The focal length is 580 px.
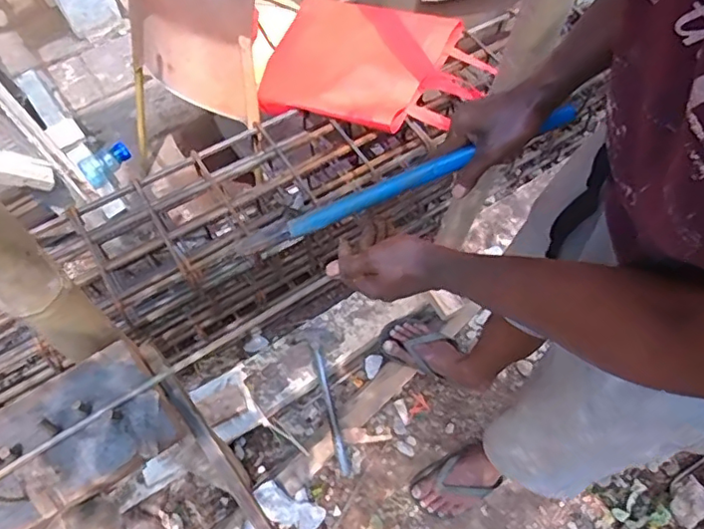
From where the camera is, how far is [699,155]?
27.1 centimetres

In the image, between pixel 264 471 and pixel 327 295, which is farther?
pixel 327 295

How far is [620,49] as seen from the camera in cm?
37.6

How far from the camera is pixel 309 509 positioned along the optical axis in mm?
1186

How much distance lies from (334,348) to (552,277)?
886 millimetres

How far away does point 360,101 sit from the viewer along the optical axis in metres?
1.084

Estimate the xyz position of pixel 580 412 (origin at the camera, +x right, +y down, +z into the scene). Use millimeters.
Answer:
(258, 168, 651)

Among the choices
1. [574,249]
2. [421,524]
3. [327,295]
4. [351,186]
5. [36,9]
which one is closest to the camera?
[574,249]

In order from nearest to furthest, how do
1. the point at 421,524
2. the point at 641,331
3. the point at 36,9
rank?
1. the point at 641,331
2. the point at 421,524
3. the point at 36,9

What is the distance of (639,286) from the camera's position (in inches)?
16.30

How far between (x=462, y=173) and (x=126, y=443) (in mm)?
454

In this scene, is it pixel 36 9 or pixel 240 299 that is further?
pixel 36 9

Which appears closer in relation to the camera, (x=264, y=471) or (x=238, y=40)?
(x=238, y=40)

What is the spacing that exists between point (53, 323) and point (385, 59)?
0.816 metres

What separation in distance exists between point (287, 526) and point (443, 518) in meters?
0.325

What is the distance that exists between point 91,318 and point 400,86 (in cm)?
72.6

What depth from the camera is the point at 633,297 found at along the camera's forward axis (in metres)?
0.409

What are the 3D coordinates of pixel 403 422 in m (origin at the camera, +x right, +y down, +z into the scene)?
(0.116, 0.354, 1.291)

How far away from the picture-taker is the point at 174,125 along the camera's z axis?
166.9 centimetres

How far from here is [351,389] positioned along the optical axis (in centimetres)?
133.6

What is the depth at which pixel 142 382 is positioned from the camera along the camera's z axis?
1.960 ft

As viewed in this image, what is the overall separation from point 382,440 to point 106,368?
793 mm

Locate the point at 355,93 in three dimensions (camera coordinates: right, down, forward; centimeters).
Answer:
(0.8, -32.9, 110.2)
